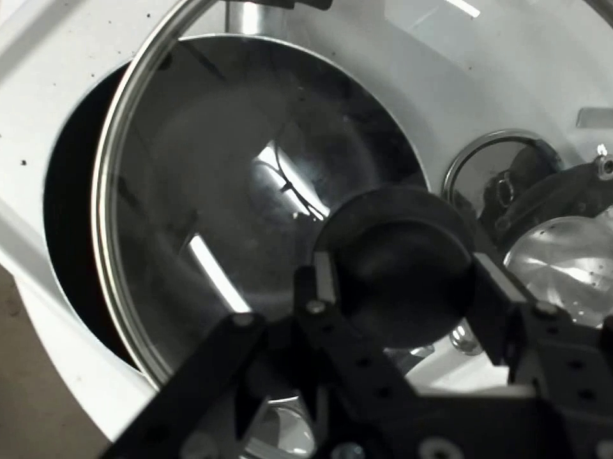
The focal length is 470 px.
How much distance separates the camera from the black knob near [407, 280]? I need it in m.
0.151

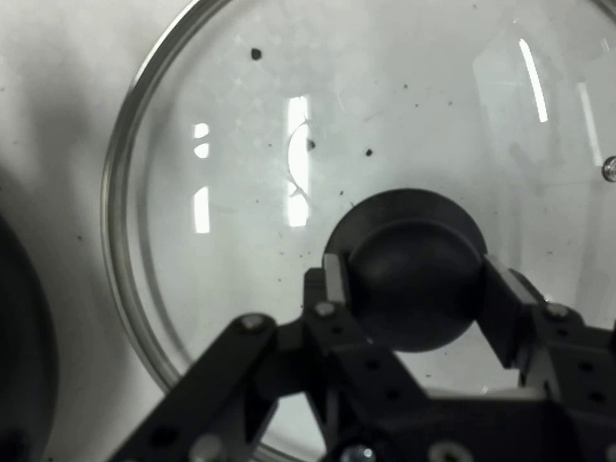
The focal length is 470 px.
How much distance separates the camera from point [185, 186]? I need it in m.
0.228

